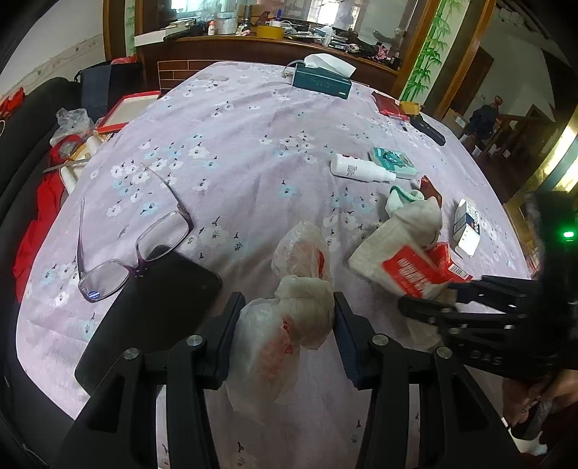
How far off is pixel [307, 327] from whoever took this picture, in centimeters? Its depth is about 9.1 centimeters.
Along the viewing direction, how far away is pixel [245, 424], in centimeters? 12.6 centimeters, roughly.
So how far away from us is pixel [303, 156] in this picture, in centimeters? The depth is 29.9 centimeters.
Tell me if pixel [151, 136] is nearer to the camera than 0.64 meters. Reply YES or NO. YES
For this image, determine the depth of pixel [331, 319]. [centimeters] The depth is 9.8 centimeters.
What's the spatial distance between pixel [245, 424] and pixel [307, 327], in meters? They're about 0.119 meters apart.
